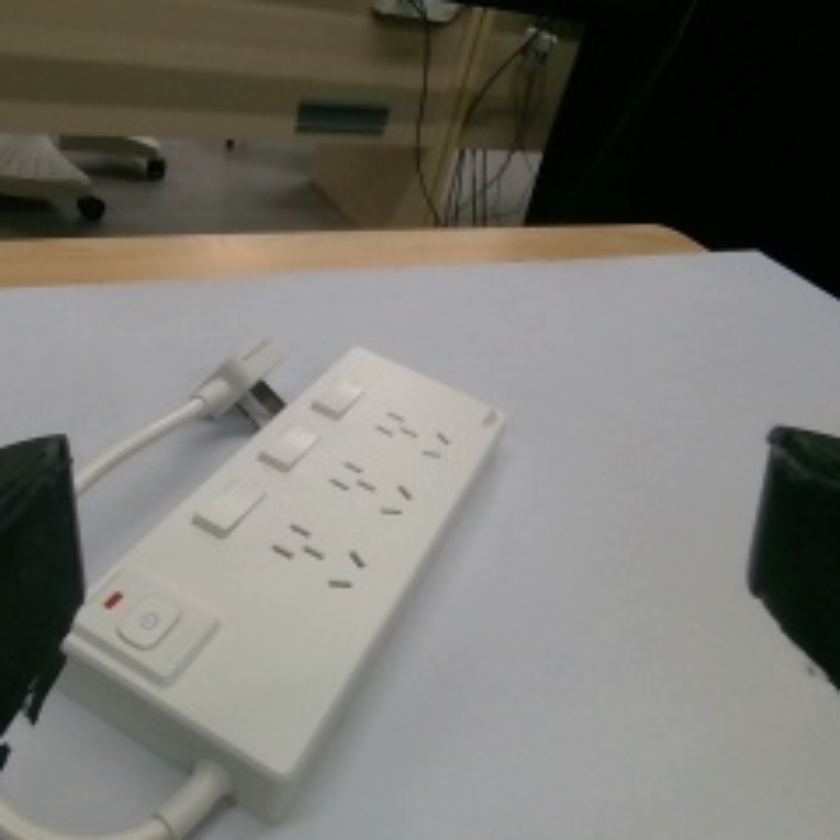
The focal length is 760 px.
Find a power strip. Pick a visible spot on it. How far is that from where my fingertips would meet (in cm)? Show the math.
Where the fingertips would meet: pixel (401, 470), depth ≈ 11.4 cm
Power strip: pixel (236, 621), depth ≈ 24.1 cm
Forward = object depth − fingertip depth = 24.1 − 11.4 = 12.7 cm
Right of the fingertips ≈ -4.2 cm
Down from the fingertips ≈ 5.6 cm
Straight-line distance = √(forward² + right² + down²) = √(12.7² + (-4.2)² + 5.6²) = 14.5 cm
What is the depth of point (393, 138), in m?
1.698
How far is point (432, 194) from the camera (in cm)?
183.0
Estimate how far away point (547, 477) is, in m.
0.373
